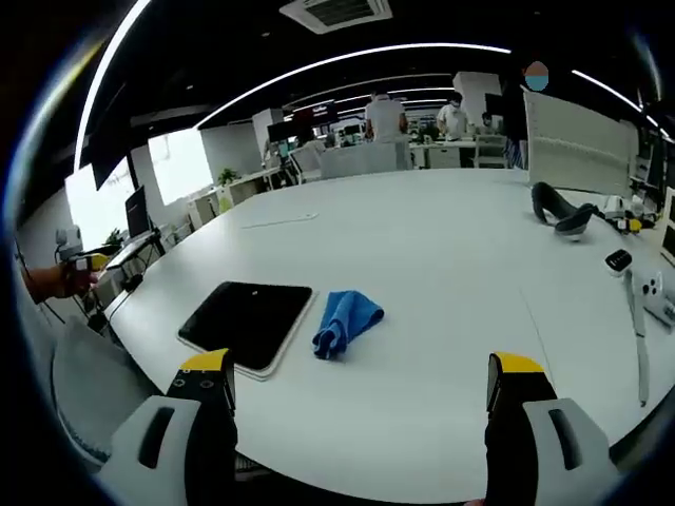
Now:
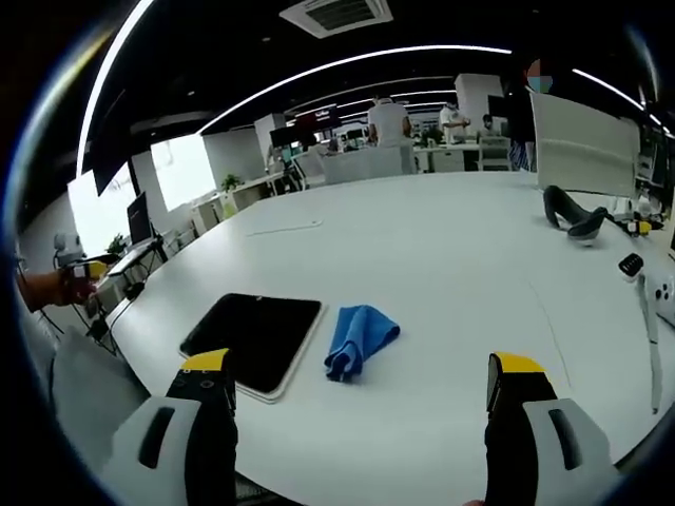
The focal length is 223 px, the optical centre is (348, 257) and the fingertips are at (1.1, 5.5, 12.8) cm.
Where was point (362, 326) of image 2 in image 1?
[348, 308]
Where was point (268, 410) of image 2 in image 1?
[260, 387]
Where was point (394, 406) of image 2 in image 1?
[378, 383]
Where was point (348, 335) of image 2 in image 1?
[334, 315]
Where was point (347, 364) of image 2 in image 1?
[332, 340]
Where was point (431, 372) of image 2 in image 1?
[414, 354]
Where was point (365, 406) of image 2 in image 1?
[351, 384]
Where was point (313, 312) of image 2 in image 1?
[305, 298]
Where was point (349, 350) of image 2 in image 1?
[335, 328]
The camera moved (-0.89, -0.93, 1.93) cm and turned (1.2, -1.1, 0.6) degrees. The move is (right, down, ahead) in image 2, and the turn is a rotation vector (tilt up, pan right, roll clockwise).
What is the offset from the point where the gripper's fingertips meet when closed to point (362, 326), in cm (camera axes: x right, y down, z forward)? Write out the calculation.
Match in image 1: (348, 308)
Lens distortion: too large to triangulate
Depth by eye: about 23.4 cm
Right of the camera: about 1.5 cm
Down from the camera: about 7.5 cm
From the fingertips = (right, down, depth) - fingertips = (1.5, 7.5, 23.4) - (1.1, 5.5, 12.8) = (0.4, 2.0, 10.6) cm
Between the fingers? no
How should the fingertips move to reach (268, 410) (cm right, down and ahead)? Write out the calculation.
Match in image 1: (260, 387)
Lens distortion: too large to triangulate
Depth by eye: about 18.1 cm
Right of the camera: about -8.4 cm
Down from the camera: about 16.1 cm
From the fingertips = (right, down, depth) - fingertips = (-8.4, 16.1, 18.1) - (1.1, 5.5, 12.8) = (-9.5, 10.6, 5.3) cm
Between the fingers? no
